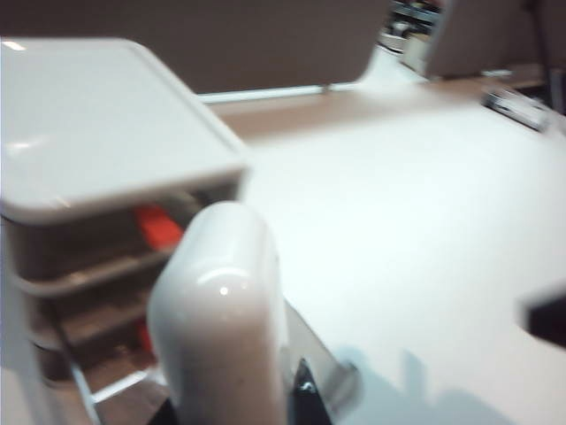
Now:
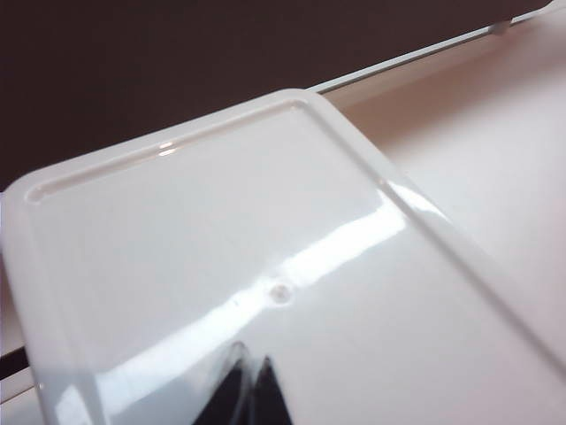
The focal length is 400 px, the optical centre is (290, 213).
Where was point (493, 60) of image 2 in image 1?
[311, 108]
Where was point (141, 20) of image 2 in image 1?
[38, 15]
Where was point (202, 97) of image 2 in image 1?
hidden
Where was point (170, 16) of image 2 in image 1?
[59, 17]
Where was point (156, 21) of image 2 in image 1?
[49, 18]
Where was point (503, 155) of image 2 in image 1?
[302, 158]
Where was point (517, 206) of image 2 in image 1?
[303, 184]
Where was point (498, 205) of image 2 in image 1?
[291, 182]
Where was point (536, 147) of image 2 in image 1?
[325, 156]
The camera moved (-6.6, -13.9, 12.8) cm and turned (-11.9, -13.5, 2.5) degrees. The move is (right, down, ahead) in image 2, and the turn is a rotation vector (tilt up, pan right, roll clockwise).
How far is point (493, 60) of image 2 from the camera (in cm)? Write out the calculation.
Match in image 1: (311, 108)
Lens distortion: small
Without the rotation = (311, 108) rotated by (11.9, 13.5, -2.5) degrees = (408, 2)
Parallax in x = 408 - 493 = -85 px
Pixels from centre = 408 - 290 = 118 px
Depth = (focal length * move right - pixels from centre * move ahead) / parallax = (400 * (-6.6) - 118 * 12.8) / (-85) = (-2640 - 1510.4) / (-85) = -4150.4 / (-85) = 48.8 cm
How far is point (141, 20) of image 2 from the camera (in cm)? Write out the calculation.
Match in image 1: (38, 15)
Lens distortion: small
Without the rotation = (38, 15) rotated by (11.9, 13.5, -2.5) degrees = (123, -59)
Parallax in y = -59 - 20 = -79 px
Pixels from centre = -59 - 213 = -272 px
Depth = (focal length * move down - pixels from centre * move ahead) / parallax = (400 * (-13.9) - (-272) * 12.8) / (-79) = (-5560 - (-3481.6)) / (-79) = -2078.4 / (-79) = 26.3 cm
